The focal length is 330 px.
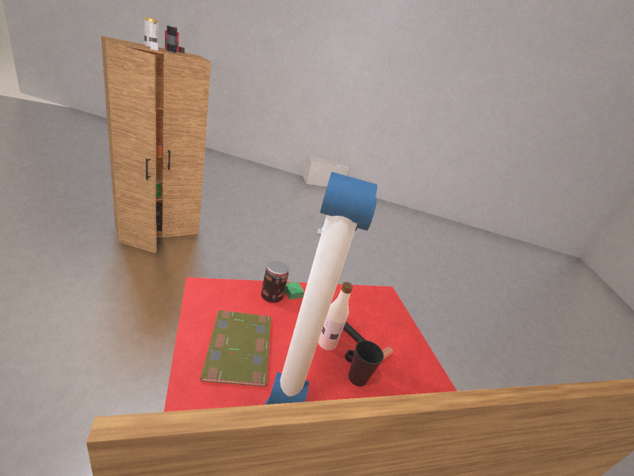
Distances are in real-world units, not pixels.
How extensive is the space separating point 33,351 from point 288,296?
1.231 m

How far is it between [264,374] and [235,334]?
6.04 inches

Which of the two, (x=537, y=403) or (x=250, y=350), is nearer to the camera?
(x=537, y=403)

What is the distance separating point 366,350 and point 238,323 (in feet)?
1.267

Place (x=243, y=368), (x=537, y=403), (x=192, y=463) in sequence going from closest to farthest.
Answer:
(x=192, y=463) → (x=537, y=403) → (x=243, y=368)

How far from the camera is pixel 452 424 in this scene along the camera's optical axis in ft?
1.221

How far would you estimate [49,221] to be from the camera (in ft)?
7.420

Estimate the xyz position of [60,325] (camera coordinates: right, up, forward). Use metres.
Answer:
(-1.246, -0.426, 1.610)

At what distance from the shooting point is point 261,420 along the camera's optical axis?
294 mm

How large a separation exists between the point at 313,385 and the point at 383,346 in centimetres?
29.7

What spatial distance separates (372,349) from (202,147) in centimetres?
183.0

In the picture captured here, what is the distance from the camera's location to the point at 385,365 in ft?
3.324

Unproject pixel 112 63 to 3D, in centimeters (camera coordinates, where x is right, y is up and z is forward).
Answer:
(-105.0, 89.9, 170.5)

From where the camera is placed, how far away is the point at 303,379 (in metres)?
0.702

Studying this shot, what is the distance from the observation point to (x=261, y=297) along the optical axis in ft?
3.719

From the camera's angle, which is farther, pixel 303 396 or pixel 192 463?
pixel 303 396

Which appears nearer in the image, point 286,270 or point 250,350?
point 250,350

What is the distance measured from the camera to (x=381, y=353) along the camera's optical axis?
905mm

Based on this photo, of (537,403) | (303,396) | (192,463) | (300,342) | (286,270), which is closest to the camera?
(192,463)

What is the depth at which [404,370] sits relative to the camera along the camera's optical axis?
3.321ft

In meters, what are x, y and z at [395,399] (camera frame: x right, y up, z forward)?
(0.082, -0.168, 0.346)

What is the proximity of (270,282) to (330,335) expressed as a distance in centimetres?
26.2

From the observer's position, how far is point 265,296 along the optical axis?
111.8 centimetres
